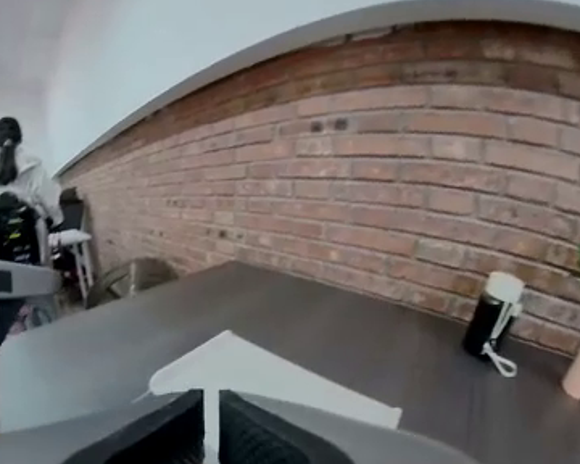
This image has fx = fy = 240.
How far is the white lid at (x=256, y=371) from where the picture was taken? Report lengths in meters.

~0.257 metres

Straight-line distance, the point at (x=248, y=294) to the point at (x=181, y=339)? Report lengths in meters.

~0.252 metres

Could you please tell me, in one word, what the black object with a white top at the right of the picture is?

Bottle

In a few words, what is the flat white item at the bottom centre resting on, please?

The dark tabletop

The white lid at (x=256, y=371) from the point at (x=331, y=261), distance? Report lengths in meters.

~0.505 metres

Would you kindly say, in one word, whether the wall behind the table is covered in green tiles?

No

